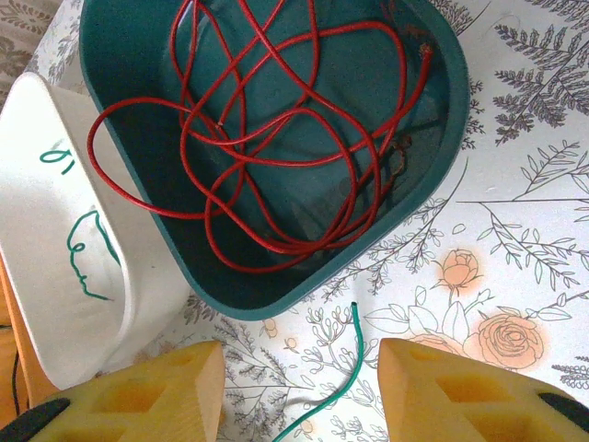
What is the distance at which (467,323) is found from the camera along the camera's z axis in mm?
178

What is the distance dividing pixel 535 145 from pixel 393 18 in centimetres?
8.8

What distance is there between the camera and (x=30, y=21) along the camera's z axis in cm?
40.3

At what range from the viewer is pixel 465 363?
7.5cm

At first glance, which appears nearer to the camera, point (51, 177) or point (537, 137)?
point (537, 137)

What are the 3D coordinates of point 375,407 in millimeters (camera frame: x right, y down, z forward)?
(45, 108, 207)

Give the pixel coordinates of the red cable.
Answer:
(219,124)

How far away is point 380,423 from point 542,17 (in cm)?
22.0

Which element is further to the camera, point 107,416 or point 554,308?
point 554,308

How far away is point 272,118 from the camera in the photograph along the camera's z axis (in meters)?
0.232

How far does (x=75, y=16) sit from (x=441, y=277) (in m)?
0.425

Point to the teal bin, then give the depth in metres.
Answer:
(204, 262), 0.198 metres

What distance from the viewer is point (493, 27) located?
166 millimetres

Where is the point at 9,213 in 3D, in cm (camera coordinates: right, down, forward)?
(-28.3, -0.7, 34.9)

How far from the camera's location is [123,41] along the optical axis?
25.2 cm

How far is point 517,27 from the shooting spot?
6.33 inches

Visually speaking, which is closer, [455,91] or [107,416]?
[107,416]

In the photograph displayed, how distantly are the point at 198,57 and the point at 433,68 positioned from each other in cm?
17.6

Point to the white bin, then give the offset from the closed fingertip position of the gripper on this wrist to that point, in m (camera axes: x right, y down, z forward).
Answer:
(37, 276), offset (-0.244, 0.017, 0.239)

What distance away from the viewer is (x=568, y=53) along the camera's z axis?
0.151 metres
